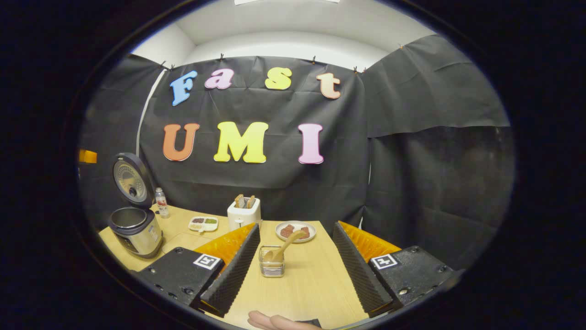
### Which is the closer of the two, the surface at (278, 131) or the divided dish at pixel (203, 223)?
divided dish at pixel (203, 223)

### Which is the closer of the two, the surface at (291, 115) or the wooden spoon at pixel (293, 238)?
wooden spoon at pixel (293, 238)

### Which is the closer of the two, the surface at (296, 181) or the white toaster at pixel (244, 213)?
white toaster at pixel (244, 213)

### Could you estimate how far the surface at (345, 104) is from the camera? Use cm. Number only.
97

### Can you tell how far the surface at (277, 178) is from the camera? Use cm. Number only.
93

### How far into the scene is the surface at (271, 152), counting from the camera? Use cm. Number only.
94

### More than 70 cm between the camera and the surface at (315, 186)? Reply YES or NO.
YES

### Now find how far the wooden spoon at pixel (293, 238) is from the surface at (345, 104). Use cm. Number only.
105

